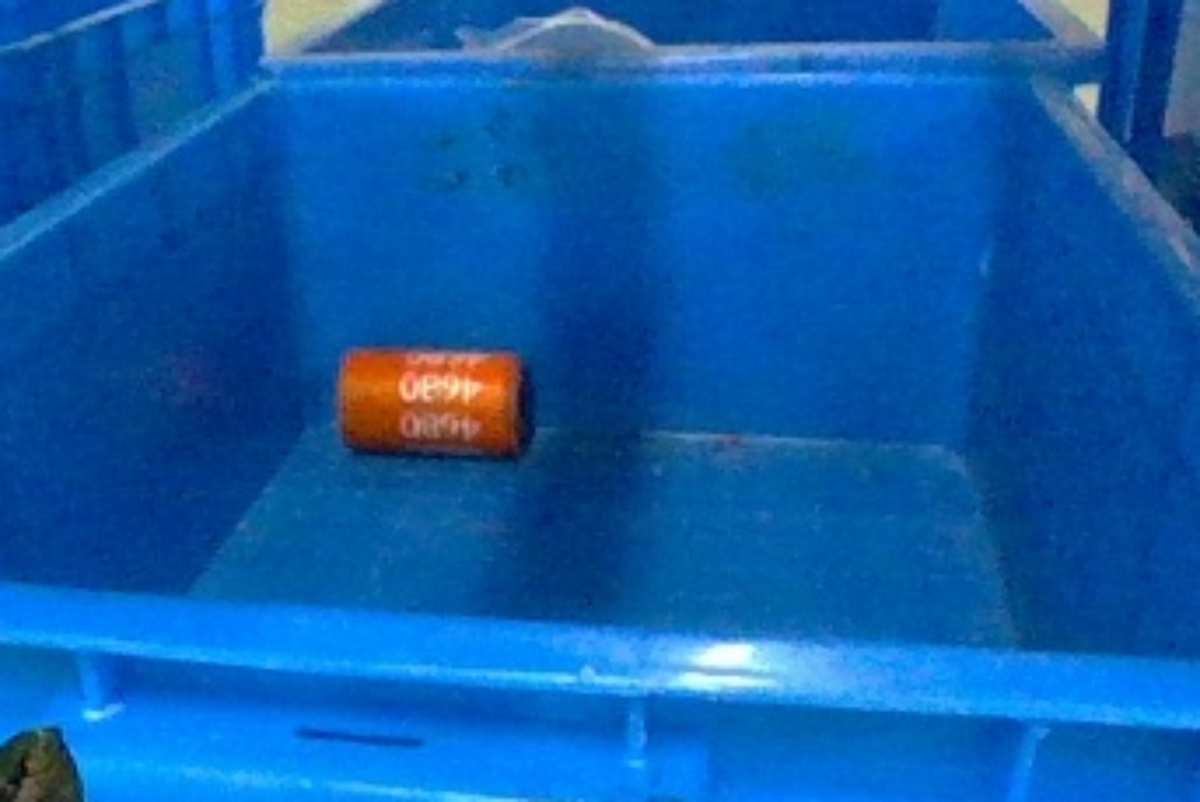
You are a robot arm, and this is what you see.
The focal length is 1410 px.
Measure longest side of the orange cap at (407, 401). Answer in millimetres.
Approximately 83 mm.
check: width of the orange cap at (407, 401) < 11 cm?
yes
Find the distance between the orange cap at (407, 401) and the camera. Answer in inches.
Around 23.8 in.
